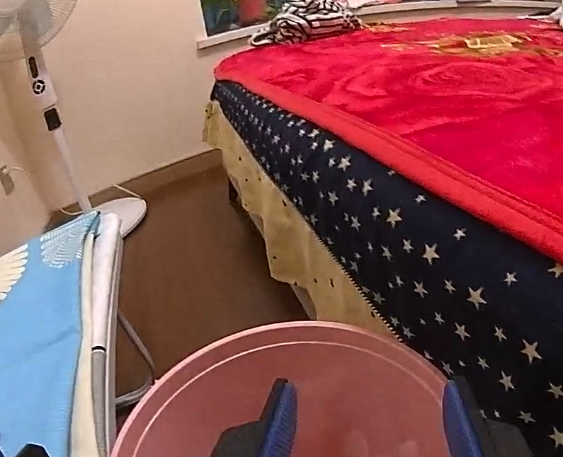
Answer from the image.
### In terms of distance to the camera, which is greater: the spot at pixel (406, 50) or the spot at pixel (492, 85)?
[a] the spot at pixel (406, 50) [b] the spot at pixel (492, 85)
[a] the spot at pixel (406, 50)

### Which object has the greater depth, the spot at pixel (289, 99) or the spot at pixel (144, 434)?
[a] the spot at pixel (144, 434) [b] the spot at pixel (289, 99)
[b] the spot at pixel (289, 99)

### Depth to the spot at pixel (415, 416), please.
[a] 71mm [b] 143mm [c] 286mm
[c] 286mm

### Looking at this photo, is the spot at pixel (16, 121) or the spot at pixel (551, 134) farther from where the picture was taken?
[a] the spot at pixel (16, 121) [b] the spot at pixel (551, 134)
[a] the spot at pixel (16, 121)

### Measure the spot at pixel (406, 50) to the spot at pixel (492, 85), straight line.
[a] 266mm [b] 554mm
[a] 266mm

### Estimate how far the spot at pixel (144, 434) lies from the spot at pixel (551, 134) in the physical scene.
[a] 170mm [b] 349mm
[b] 349mm

